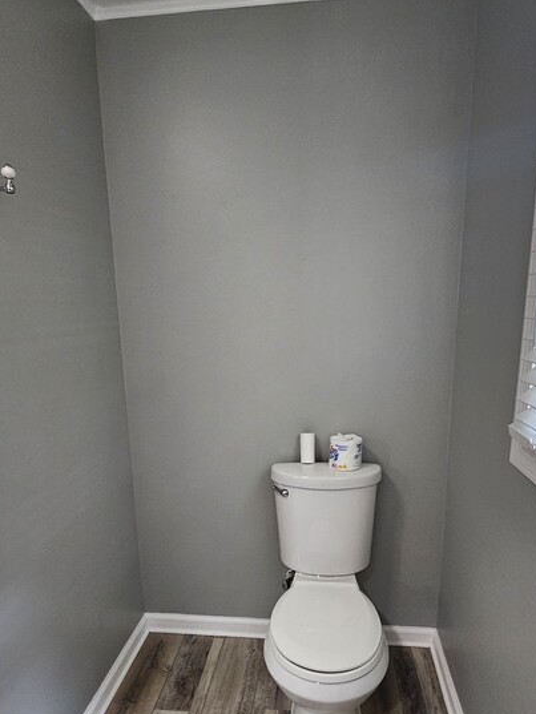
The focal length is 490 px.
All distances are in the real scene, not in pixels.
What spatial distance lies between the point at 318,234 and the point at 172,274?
551mm

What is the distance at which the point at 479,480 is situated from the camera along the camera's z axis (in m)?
1.42

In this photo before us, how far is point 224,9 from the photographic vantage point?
176cm

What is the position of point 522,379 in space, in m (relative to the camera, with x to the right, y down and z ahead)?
(0.60, 0.06, 1.14)

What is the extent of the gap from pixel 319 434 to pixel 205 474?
487mm

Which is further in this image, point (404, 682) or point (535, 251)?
point (404, 682)

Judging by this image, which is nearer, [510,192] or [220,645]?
[510,192]

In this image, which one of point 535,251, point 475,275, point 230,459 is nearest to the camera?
point 535,251

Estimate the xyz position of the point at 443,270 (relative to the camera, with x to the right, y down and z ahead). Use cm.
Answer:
(61, -29, 174)

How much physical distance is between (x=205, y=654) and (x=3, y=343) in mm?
1460

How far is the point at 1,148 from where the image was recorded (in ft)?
4.28

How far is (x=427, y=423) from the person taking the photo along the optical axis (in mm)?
1796

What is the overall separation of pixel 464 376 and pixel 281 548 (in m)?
0.90

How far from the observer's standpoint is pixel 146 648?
1926mm

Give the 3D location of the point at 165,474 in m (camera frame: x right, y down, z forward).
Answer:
(-0.41, 0.48, 1.95)

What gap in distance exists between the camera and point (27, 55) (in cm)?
143

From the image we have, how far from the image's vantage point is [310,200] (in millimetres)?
1776

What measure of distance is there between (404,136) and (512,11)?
0.43m

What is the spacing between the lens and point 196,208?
1828mm

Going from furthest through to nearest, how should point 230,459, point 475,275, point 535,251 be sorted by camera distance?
point 230,459
point 475,275
point 535,251

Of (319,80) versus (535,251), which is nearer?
(535,251)

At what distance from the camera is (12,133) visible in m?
1.35

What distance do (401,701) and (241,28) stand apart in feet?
7.77
